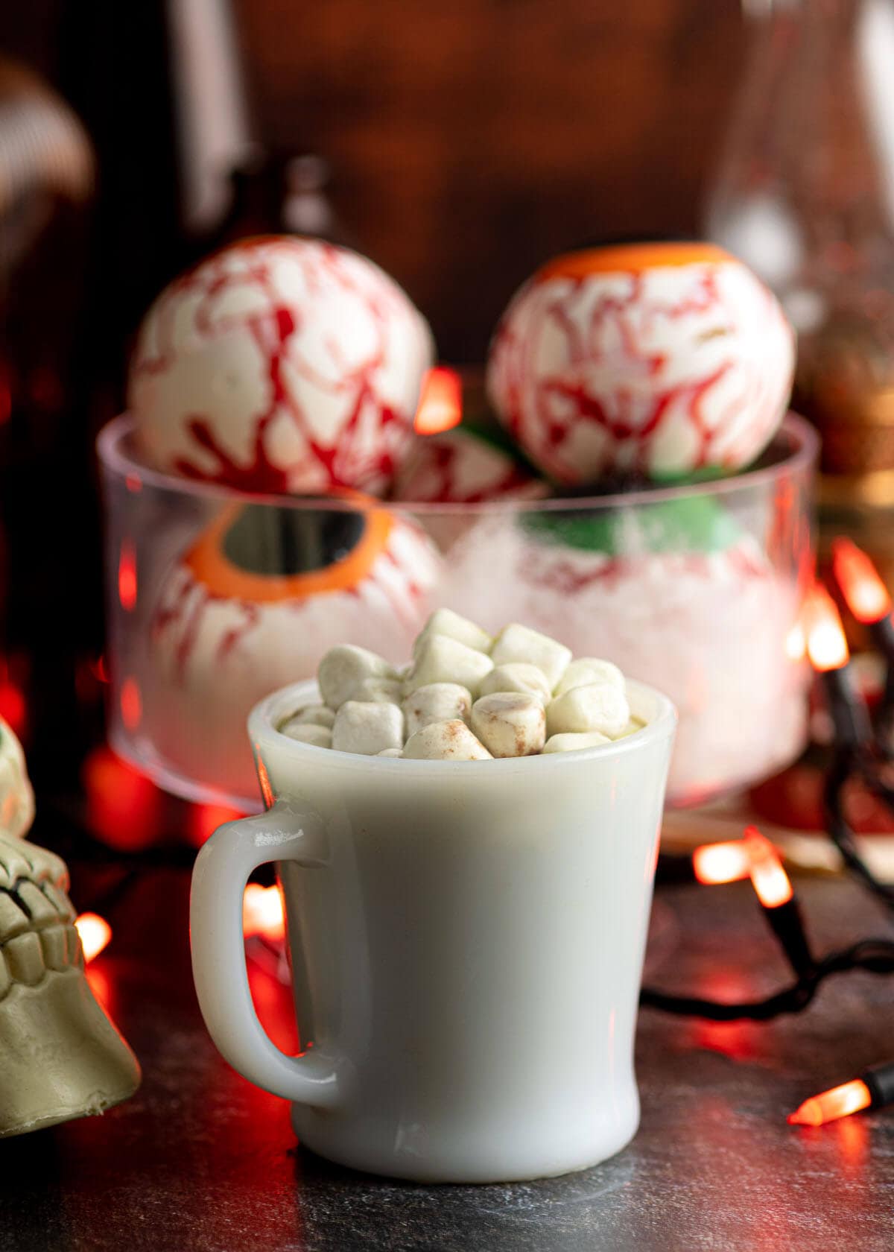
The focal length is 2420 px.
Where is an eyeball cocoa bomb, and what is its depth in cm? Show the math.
Location: (643, 364)
Edges: (487, 373), (793, 351)
Size in the image = sqrt((793 - 487)^2 + (373 - 351)^2) = 307 px
True size: about 7.3 cm
Depth = focal length * true size / size in the image = 2420 * 7.3 / 307 = 57.5 cm
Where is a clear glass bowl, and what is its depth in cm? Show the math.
Location: (470, 560)
Edges: (109, 609), (800, 600)
Size in the image = sqrt((800 - 109)^2 + (609 - 600)^2) = 691 px
True size: about 16.4 cm
Depth = focal length * true size / size in the image = 2420 * 16.4 / 691 = 57.4 cm
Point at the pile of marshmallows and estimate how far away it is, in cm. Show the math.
Location: (465, 696)
Edges: (279, 726), (625, 694)
Size in the image = sqrt((625 - 279)^2 + (726 - 694)^2) = 347 px
True size: about 7.1 cm
Depth = focal length * true size / size in the image = 2420 * 7.1 / 347 = 49.5 cm
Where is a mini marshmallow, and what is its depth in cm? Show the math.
Location: (446, 743)
Edges: (407, 741), (483, 745)
Size in the image = sqrt((483 - 407)^2 + (745 - 741)^2) = 76 px
True size: about 1.5 cm
Depth = focal length * true size / size in the image = 2420 * 1.5 / 76 = 47.8 cm
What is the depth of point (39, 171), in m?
0.75
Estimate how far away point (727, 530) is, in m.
0.58
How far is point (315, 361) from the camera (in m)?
0.57
